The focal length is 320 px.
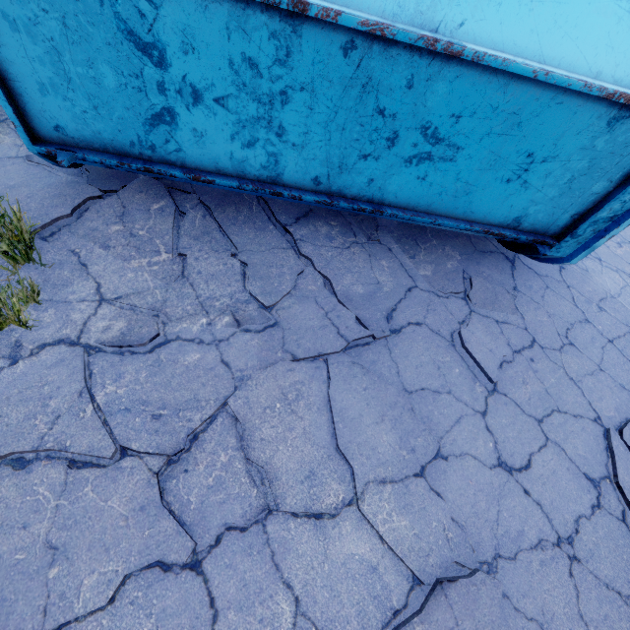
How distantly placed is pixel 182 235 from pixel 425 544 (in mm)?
3357

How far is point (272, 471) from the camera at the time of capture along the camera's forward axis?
216cm

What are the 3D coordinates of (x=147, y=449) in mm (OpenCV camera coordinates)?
(-1080, 865, 2027)

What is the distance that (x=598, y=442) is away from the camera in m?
2.88

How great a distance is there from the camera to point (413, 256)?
3865 millimetres

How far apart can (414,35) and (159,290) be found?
2.66 metres

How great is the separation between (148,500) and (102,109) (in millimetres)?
2836

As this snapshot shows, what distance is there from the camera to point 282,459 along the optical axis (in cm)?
222

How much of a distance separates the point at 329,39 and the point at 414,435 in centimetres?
288

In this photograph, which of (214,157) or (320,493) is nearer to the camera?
(320,493)

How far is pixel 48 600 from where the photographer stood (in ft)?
5.31

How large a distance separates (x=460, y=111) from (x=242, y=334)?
247cm

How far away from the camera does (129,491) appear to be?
1.91 metres

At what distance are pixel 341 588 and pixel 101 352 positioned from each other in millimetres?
2294

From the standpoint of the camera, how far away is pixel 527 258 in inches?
172

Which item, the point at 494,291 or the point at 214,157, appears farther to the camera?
the point at 494,291

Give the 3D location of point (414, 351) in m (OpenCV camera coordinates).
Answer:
(0.97, 0.36, 3.04)

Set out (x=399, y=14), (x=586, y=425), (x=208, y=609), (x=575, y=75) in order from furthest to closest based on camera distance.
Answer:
(x=586, y=425) → (x=575, y=75) → (x=399, y=14) → (x=208, y=609)

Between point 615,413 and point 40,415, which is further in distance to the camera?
point 615,413

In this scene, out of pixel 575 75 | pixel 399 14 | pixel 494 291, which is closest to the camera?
pixel 399 14

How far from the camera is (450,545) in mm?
2121

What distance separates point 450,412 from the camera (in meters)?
2.74

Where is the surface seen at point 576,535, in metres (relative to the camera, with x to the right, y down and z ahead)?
(1.96, 1.66, 2.36)
